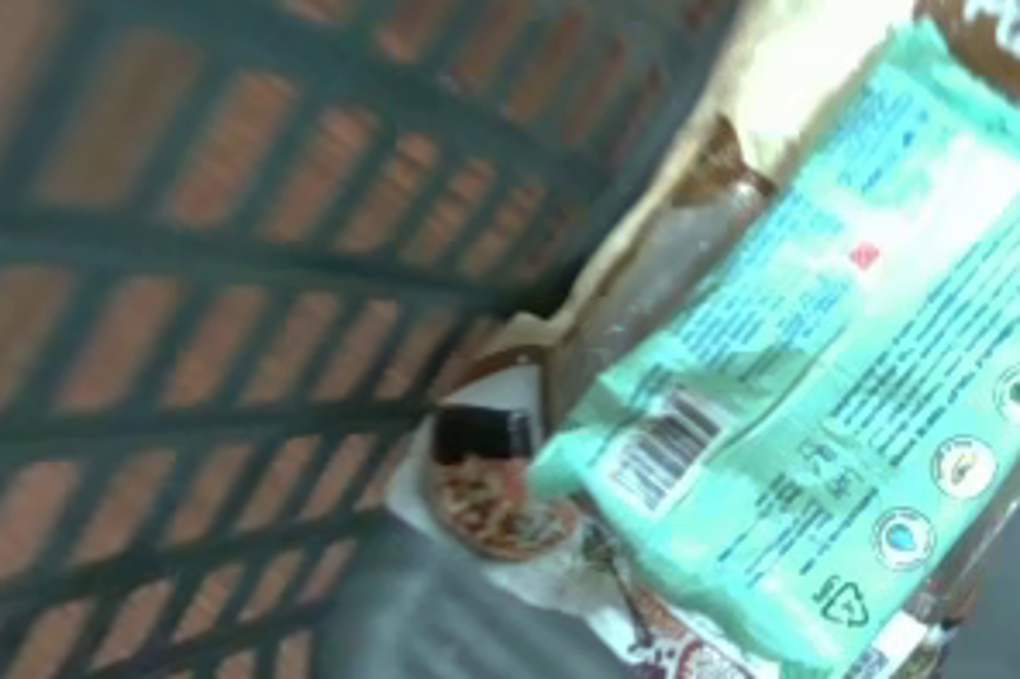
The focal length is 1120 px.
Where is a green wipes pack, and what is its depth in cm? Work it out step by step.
Location: (790, 449)
Edge pixels: (727, 256), (998, 480)
Span in pixels = √((998 − 727)² + (480 − 256)²) = 352 px
Physical span ≈ 7.1 cm
Depth = focal length × physical span / span in pixels = 1120 × 7.1 / 352 = 22.6 cm
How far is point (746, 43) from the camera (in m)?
0.25
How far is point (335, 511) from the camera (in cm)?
27.9
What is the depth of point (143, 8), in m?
0.14
